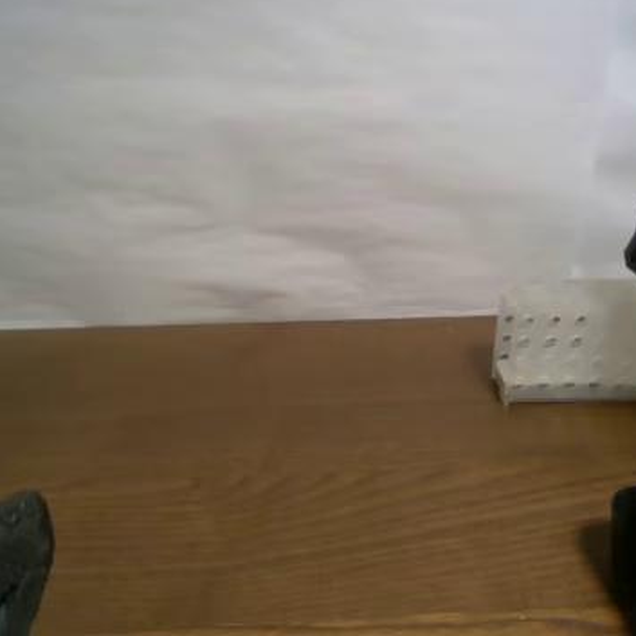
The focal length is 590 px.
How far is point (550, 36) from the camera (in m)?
0.554
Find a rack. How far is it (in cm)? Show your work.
Location: (606, 354)
Edges: (612, 280), (612, 400)
Span in the image = 400 - 280 = 120 px
True span: about 10.4 cm
Distance from the camera = focal length * true span / span in the image = 590 * 10.4 / 120 = 51.1 cm
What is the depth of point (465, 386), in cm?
53.7
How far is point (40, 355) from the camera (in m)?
0.604
